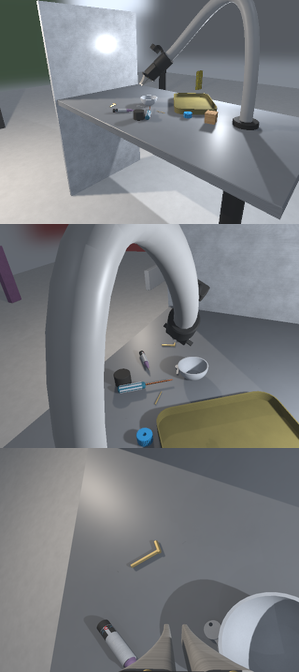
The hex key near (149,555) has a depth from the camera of 0.317 meters.
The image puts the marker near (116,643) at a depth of 0.279 meters.
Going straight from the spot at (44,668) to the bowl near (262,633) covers 1.270 meters.
